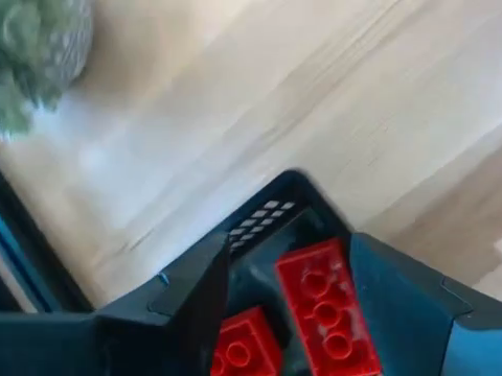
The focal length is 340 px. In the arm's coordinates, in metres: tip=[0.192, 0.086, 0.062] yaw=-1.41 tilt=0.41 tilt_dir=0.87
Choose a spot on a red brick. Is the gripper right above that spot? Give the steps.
Red brick: pixel (325, 307)
Where the gripper would land: (322, 220)
Offset right in the picture ≈ 0.004 m
Offset up in the picture ≈ -0.040 m
Picture right, in the arm's axes = (cos(yaw), sin(yaw)) = (cos(-1.41), sin(-1.41)) = (0.160, -0.987)
Picture up, in the arm's axes = (-sin(yaw), cos(yaw)) = (0.987, 0.160)
Move = offset right × picture right + offset up × picture up = 0.004 × (0.160, -0.987) + (-0.040) × (0.987, 0.160) = (-0.039, -0.010) m
Goal = tip + move = (0.192, 0.086) + (-0.039, -0.010) = (0.153, 0.076) m
Distance to move = √((-0.039)² + (-0.010)²) = 0.040 m
Lined up (within 0.02 m)? 0.040 ≥ 0.02, so no
